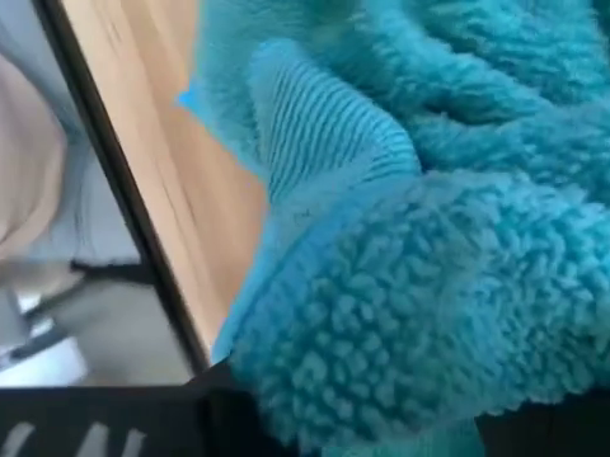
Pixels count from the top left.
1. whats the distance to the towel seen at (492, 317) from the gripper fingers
Roughly 5.1 cm.
